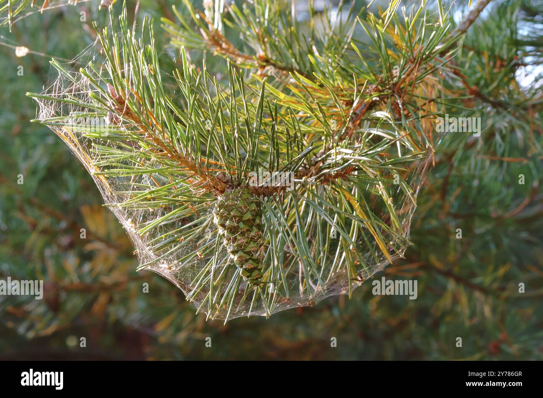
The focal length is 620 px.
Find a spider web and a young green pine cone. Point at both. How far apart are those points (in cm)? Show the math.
Spider web: pixel (190, 234), depth ≈ 29.0 cm
Young green pine cone: pixel (242, 230), depth ≈ 27.0 cm
Difference across the image ≈ 2.5 cm
Depth difference = 29.0 - 27.0 = 2.0 cm
Total distance = √(difference across the image² + depth difference²) = √(2.5² + 2.0²) = 3.2 cm
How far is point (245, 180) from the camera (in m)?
0.281
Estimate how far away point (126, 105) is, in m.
0.259
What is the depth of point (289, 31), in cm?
39.8
